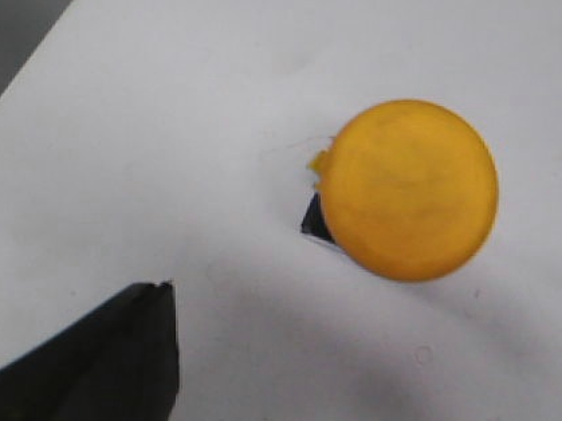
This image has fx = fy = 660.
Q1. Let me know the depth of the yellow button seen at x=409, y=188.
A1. 139 mm

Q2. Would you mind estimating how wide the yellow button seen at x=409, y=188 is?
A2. 39 mm

